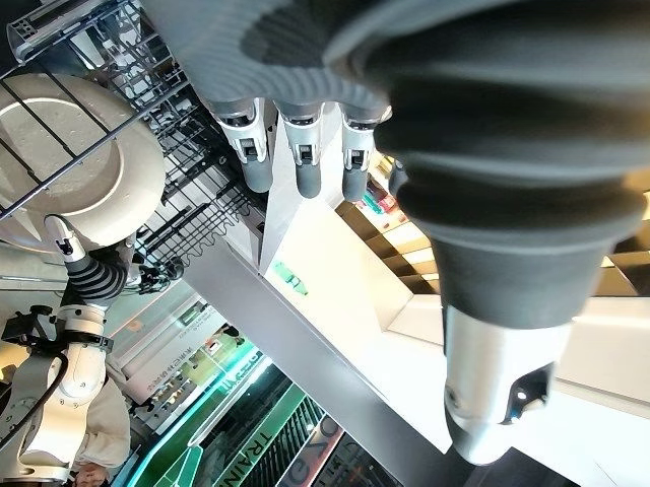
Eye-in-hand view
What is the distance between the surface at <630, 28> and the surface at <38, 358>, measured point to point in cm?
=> 42.0
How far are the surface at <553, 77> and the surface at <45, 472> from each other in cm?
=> 42.1
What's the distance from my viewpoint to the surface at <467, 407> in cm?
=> 10.5
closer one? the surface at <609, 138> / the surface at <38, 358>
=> surface at <609, 138>
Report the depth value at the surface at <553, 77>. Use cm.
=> 4.6
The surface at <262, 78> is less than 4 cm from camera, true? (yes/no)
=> No.
